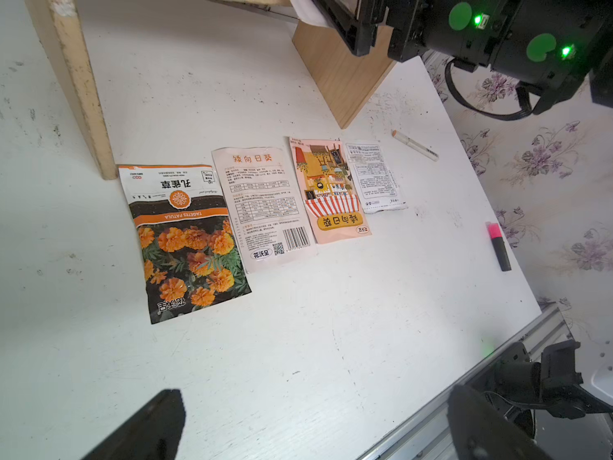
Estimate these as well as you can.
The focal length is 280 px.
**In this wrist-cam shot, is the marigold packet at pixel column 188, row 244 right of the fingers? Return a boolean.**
False

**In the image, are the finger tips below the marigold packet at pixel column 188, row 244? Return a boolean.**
True.

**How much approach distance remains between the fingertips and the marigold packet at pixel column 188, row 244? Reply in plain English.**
Looking down the gripper's axis, the fingertips are behind the marigold packet at pixel column 188, row 244 by 23.4 centimetres.

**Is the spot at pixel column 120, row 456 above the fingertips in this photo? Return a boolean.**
False.

